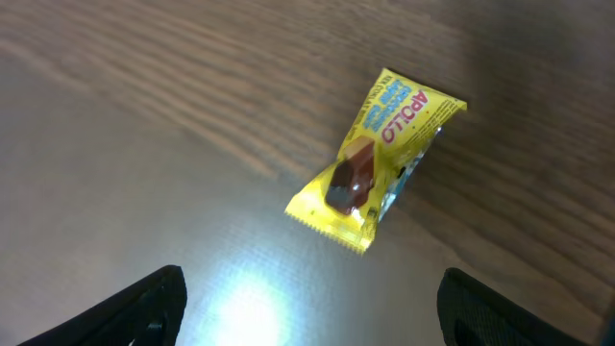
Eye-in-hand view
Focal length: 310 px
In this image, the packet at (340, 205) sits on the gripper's right.
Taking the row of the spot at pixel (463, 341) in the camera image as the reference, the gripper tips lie above it.
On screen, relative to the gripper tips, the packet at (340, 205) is higher.
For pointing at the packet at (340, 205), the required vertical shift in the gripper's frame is down.
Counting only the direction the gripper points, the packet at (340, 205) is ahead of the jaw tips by 3.4 inches.
